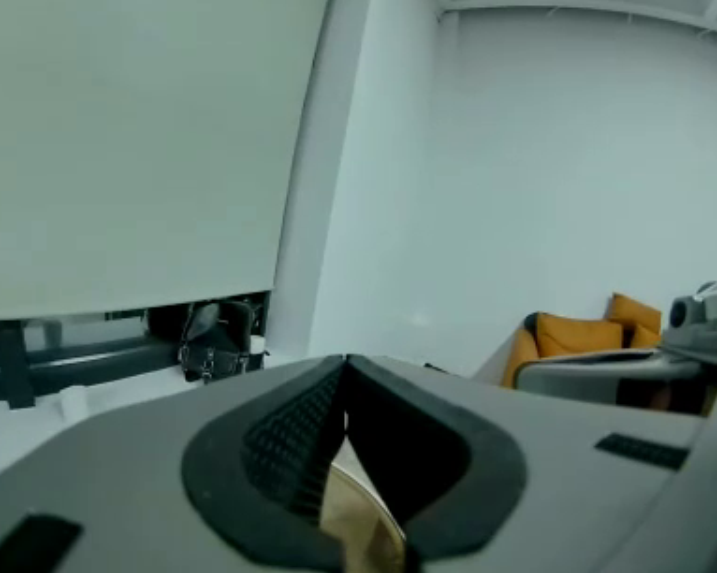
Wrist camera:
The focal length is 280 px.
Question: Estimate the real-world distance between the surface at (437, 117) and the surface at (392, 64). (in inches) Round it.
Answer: 29 in.

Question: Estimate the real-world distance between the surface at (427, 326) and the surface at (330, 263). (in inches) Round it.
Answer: 43 in.

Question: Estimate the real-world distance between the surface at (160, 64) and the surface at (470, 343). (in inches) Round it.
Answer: 82 in.

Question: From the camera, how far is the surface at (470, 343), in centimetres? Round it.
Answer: 185 cm.

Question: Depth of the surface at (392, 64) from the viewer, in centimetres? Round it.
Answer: 109 cm.

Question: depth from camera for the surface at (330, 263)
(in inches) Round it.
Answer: 43 in.

